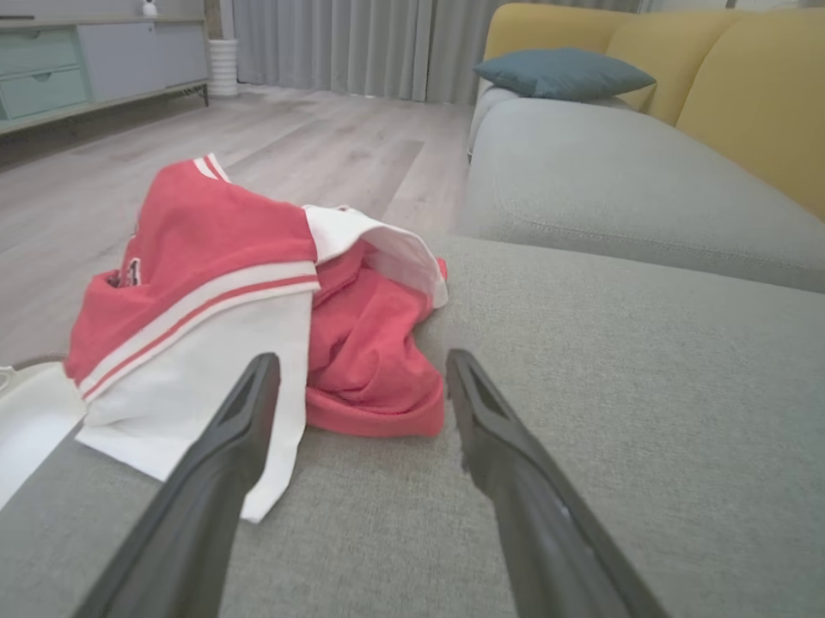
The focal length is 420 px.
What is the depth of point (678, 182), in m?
0.652
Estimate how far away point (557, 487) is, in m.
0.065
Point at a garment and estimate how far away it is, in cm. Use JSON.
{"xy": [202, 303], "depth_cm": 21.3}
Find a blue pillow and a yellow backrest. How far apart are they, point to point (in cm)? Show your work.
Blue pillow: pixel (569, 74), depth ≈ 142.1 cm
Yellow backrest: pixel (797, 101), depth ≈ 80.3 cm
Gap across the image ≈ 45.0 cm
Depth gap = 142.1 - 80.3 = 61.8 cm
Distance = √(gap across the image² + depth gap²) = √(45.0² + 61.8²) = 76.4 cm
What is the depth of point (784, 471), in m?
0.208
